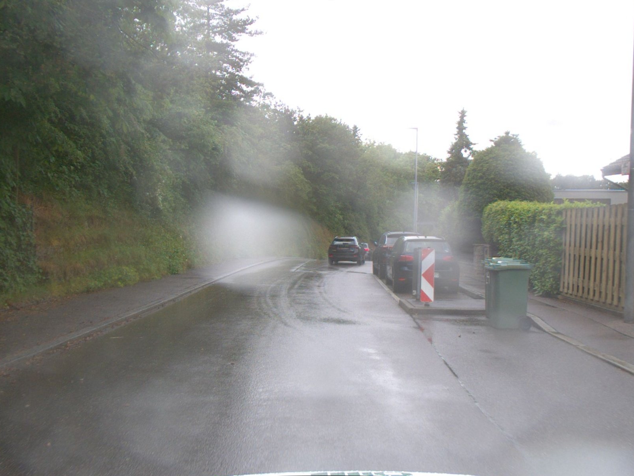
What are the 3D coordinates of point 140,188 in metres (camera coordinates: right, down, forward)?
(-5.52, -1.47, 20.15)

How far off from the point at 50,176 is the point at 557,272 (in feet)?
37.4

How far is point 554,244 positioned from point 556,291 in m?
0.98

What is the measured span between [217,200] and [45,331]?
2114 centimetres

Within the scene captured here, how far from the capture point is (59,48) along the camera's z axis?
25.8 feet

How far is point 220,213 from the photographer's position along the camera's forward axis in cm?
3453

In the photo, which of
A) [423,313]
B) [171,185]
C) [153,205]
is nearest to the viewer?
[423,313]

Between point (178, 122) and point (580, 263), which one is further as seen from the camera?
point (178, 122)

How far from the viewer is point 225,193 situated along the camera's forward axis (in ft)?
101

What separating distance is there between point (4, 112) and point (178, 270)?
997 centimetres

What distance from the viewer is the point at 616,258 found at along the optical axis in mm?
11367

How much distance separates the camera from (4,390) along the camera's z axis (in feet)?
20.9

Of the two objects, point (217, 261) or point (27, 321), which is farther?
point (217, 261)

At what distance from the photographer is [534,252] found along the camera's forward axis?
602 inches

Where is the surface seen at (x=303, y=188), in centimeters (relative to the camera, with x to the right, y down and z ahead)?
(-136, -471, 6407)

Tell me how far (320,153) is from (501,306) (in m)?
62.6

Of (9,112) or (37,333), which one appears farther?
(9,112)

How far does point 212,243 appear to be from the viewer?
2847 centimetres

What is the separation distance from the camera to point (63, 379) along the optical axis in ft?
49.5

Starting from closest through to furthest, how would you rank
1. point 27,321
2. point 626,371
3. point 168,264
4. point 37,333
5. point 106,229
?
point 626,371 → point 37,333 → point 27,321 → point 106,229 → point 168,264

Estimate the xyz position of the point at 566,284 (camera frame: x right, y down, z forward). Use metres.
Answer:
(5.44, 0.96, 13.86)

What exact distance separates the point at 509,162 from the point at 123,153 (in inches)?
506

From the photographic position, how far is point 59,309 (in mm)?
11226
